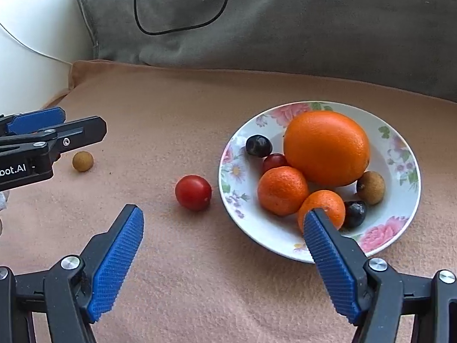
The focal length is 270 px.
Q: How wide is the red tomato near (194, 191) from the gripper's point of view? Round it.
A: approximately 3 centimeters
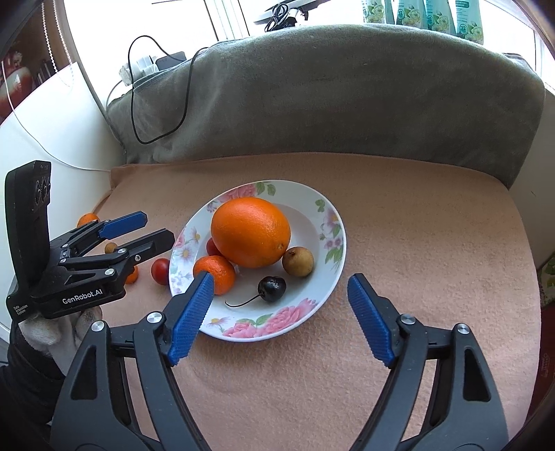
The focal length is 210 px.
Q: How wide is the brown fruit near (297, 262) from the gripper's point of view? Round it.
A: approximately 3 centimeters
